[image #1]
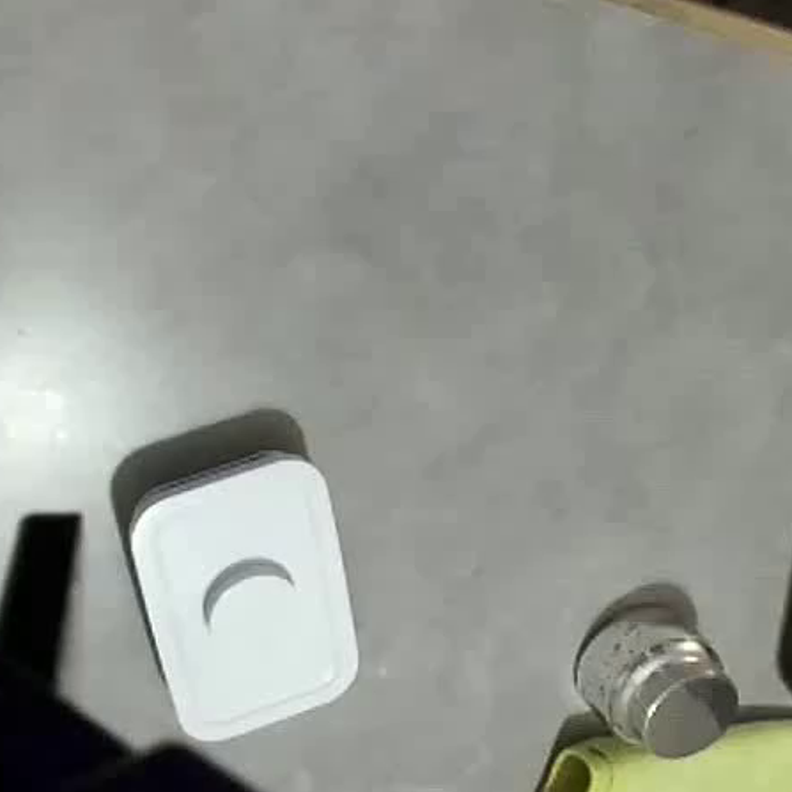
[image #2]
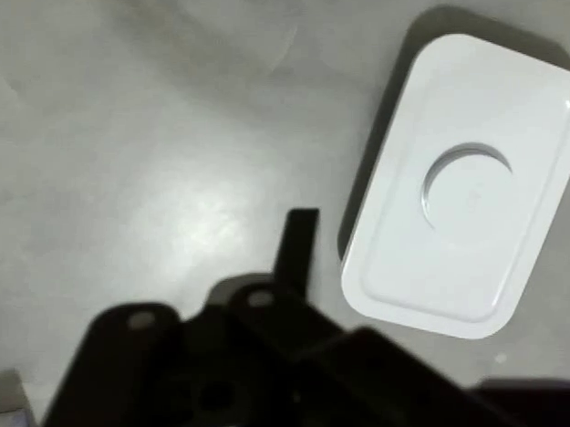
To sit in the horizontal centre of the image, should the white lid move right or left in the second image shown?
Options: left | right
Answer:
left
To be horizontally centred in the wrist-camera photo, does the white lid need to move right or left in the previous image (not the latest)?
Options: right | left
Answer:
right
